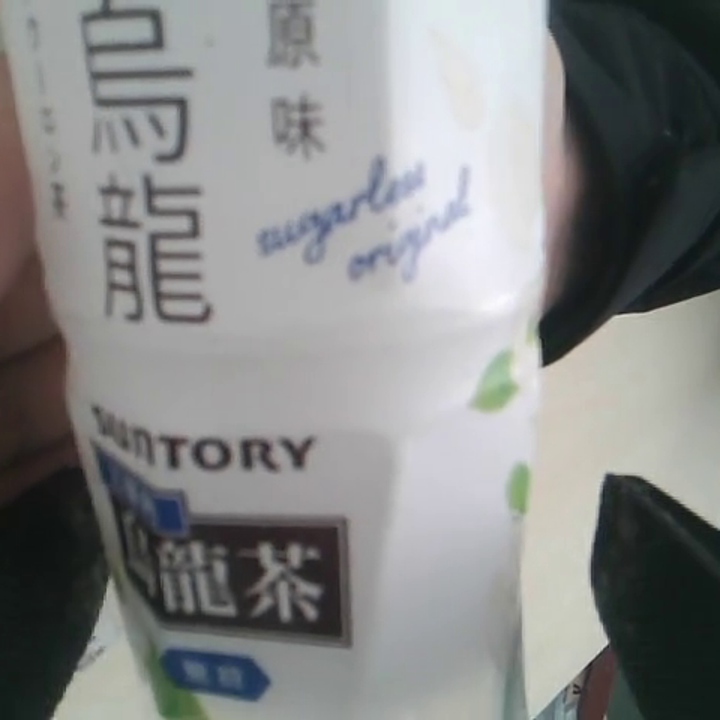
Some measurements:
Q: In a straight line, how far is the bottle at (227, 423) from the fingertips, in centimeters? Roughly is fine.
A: I'd put it at 5 cm.
